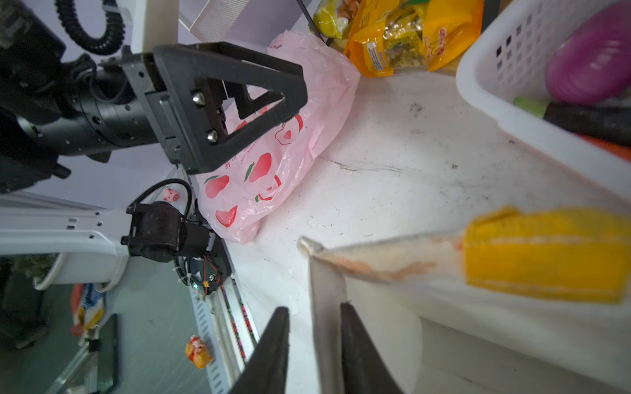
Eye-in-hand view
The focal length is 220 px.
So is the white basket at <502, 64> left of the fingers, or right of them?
Looks like right.
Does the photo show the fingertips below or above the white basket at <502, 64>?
The fingertips appear below the white basket at <502, 64> in the photo.
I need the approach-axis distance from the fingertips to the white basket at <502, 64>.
The white basket at <502, 64>: 6.7 in.
